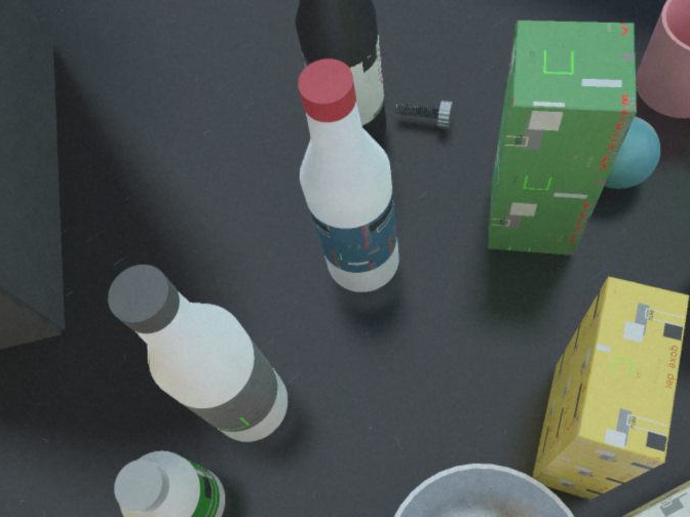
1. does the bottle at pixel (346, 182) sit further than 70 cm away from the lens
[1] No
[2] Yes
1
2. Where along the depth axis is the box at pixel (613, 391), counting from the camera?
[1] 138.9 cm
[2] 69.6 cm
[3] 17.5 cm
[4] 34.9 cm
4
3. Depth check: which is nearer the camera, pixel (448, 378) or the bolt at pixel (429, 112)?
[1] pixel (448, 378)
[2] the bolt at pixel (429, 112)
1
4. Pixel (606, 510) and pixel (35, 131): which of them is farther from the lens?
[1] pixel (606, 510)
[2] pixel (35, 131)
2
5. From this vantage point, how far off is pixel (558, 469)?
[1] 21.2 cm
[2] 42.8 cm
2
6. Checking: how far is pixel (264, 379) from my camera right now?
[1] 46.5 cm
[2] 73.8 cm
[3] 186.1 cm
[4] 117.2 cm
1
